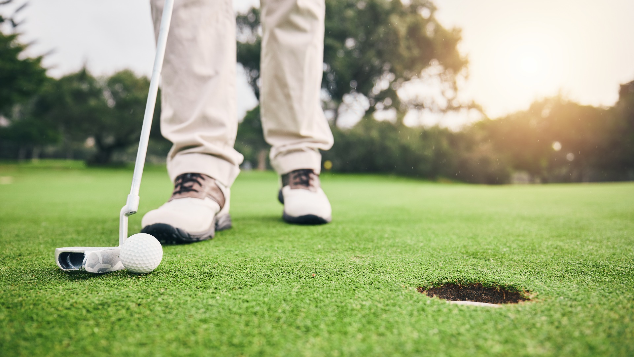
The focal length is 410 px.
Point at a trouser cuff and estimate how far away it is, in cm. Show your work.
Location: (203, 167)
Edge pixels: (167, 162), (239, 172)
Apparent size = √((239 - 167)² + (172 - 162)²) = 73 px
Real size ≈ 13.4 cm
Depth = focal length × real size / apparent size = 410 × 13.4 / 73 = 75.3 cm
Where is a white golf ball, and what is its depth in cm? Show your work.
Location: (141, 253)
Edge pixels: (121, 258), (162, 248)
Apparent size = √((162 - 121)² + (258 - 248)²) = 42 px
Real size ≈ 5.0 cm
Depth = focal length × real size / apparent size = 410 × 5.0 / 42 = 48.8 cm
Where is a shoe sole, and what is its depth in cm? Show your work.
Location: (182, 234)
Edge pixels: (141, 232), (230, 227)
Apparent size = √((230 - 141)² + (232 - 227)²) = 89 px
Real size ≈ 14.0 cm
Depth = focal length × real size / apparent size = 410 × 14.0 / 89 = 64.5 cm
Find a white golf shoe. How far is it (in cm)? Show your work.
Location: (190, 211)
Edge pixels: (142, 232), (229, 190)
Apparent size = √((229 - 142)² + (232 - 190)²) = 97 px
Real size ≈ 16.2 cm
Depth = focal length × real size / apparent size = 410 × 16.2 / 97 = 68.5 cm
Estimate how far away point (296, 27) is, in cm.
86.0
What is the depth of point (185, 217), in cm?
65.4
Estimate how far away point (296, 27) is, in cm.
86.0
